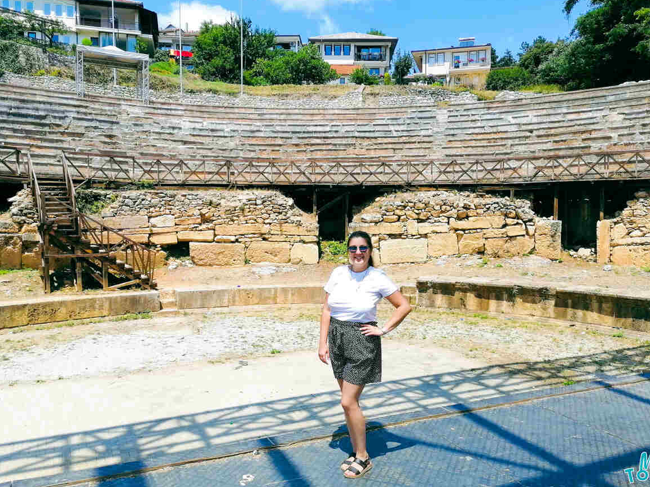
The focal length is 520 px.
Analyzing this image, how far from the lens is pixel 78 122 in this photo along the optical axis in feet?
66.2

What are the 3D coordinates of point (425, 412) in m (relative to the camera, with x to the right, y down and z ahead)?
(0.83, 1.39, 4.23)

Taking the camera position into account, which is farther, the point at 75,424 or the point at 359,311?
the point at 75,424

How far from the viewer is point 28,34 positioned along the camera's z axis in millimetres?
40711

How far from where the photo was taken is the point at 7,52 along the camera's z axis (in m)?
29.9

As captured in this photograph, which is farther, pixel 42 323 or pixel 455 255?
pixel 455 255

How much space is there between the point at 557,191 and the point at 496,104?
352 inches

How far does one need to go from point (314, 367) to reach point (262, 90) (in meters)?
29.3

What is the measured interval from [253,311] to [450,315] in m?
3.96

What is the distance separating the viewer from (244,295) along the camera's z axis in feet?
36.6

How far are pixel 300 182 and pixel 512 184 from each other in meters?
6.70

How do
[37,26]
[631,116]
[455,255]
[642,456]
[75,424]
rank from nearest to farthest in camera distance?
[642,456] → [75,424] → [455,255] → [631,116] → [37,26]

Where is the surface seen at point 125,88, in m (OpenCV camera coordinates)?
(-11.35, -8.86, 29.79)

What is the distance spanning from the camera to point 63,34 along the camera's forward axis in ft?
144

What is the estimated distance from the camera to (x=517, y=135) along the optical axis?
19.6 m

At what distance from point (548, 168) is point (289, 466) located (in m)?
15.5

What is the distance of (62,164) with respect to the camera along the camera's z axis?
14448mm

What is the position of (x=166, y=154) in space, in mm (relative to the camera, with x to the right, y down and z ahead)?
(-5591, -3152, 18393)

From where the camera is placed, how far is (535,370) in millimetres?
5812

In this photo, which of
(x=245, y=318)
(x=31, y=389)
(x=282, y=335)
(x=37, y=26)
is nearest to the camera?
(x=31, y=389)

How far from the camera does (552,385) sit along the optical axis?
516cm

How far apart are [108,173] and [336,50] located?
4422 centimetres

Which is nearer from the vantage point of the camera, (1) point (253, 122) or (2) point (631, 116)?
(2) point (631, 116)
